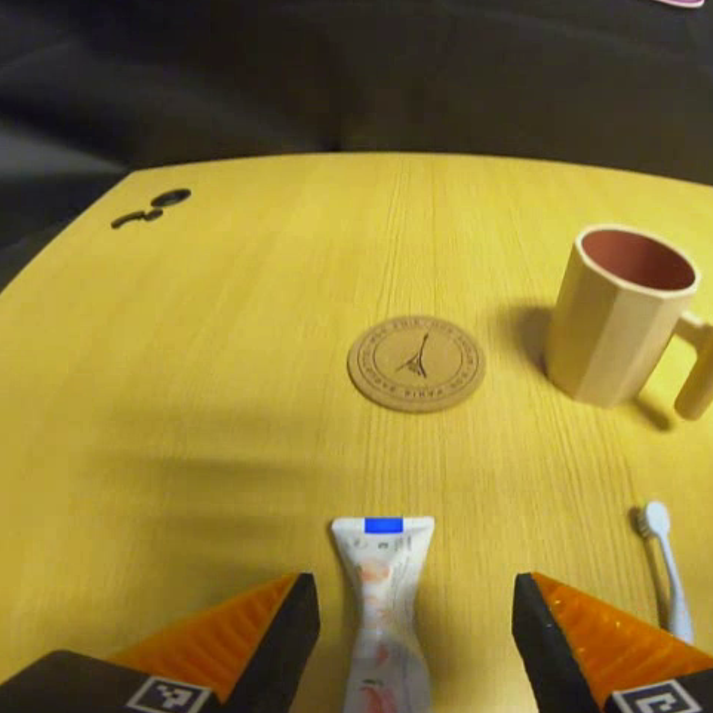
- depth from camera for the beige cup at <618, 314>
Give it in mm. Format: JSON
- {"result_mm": 235}
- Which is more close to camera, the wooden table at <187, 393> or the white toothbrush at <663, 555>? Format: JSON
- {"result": "white toothbrush"}
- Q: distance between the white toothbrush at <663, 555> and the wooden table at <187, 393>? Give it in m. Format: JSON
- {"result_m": 0.306}
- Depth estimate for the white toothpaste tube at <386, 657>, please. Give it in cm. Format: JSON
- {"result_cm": 17.1}
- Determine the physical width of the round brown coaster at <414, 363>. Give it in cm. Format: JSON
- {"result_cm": 9.0}
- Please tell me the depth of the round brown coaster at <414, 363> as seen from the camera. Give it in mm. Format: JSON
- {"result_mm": 309}
